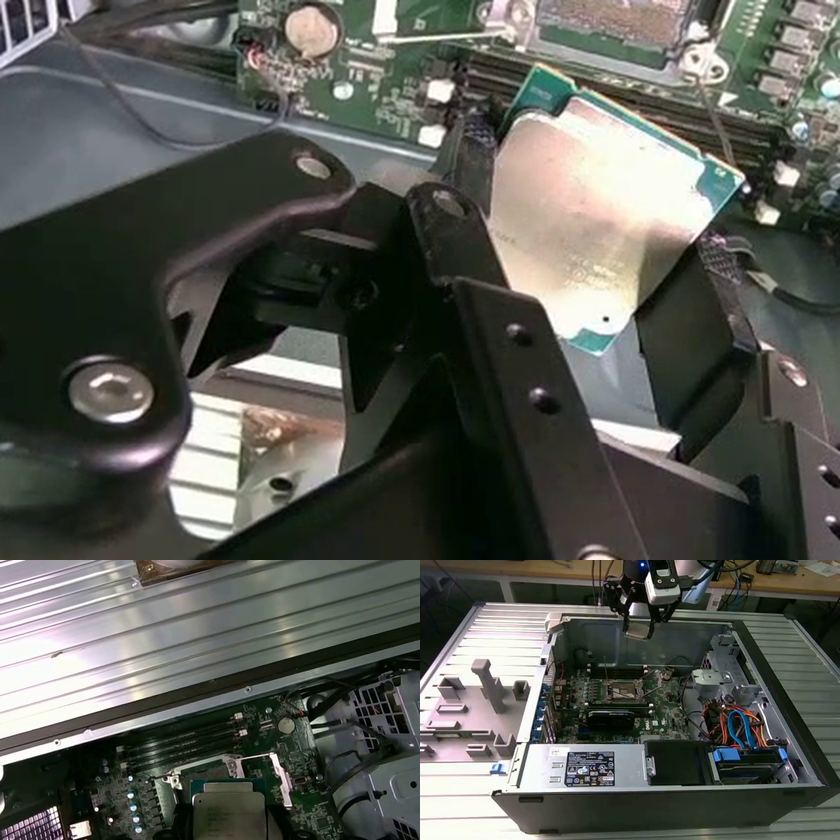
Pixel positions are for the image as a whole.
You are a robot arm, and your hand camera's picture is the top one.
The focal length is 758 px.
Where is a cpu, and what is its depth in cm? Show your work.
Position in the image: (600, 231)
Edges: (496, 165), (671, 267)
Apparent span = sqrt((671 - 496)^2 + (267 - 165)^2) = 203 px
Actual span: about 4.1 cm
Depth = focal length * actual span / apparent span = 758 * 4.1 / 203 = 15.3 cm
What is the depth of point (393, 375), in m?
0.100
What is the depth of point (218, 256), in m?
0.084
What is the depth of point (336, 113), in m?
0.321
